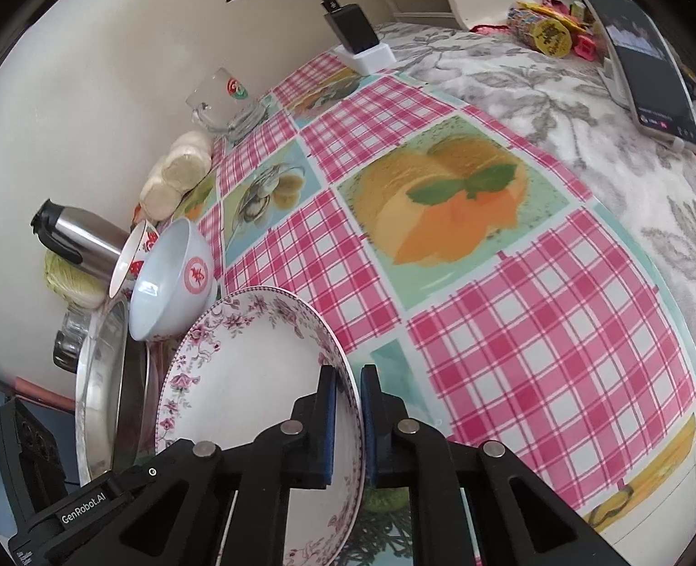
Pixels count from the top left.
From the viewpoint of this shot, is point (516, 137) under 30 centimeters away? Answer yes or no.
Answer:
Yes.
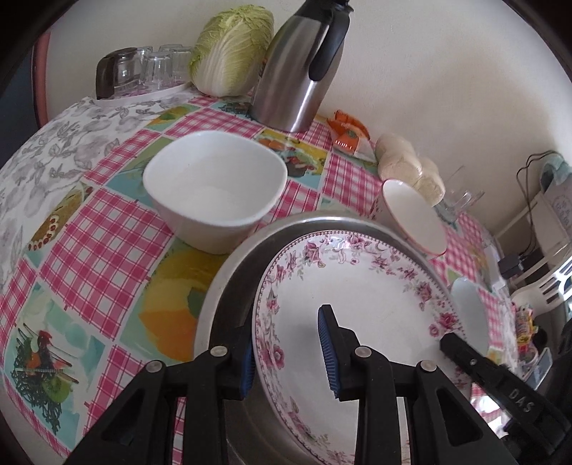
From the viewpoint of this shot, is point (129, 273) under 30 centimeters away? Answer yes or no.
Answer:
Yes.
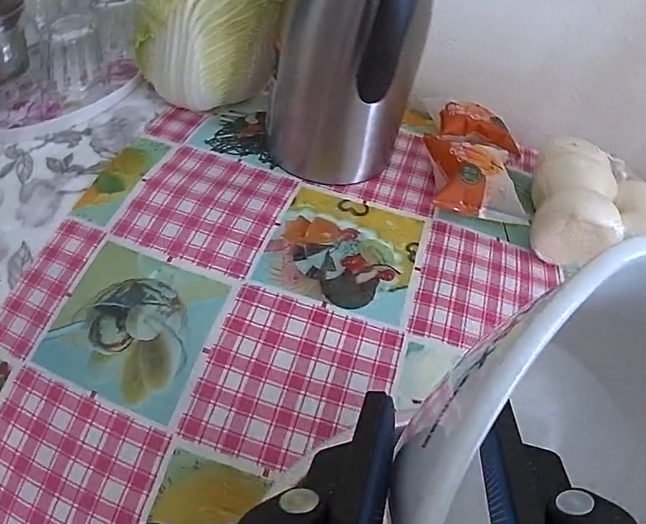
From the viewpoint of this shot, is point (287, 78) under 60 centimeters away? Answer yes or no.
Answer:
Yes.
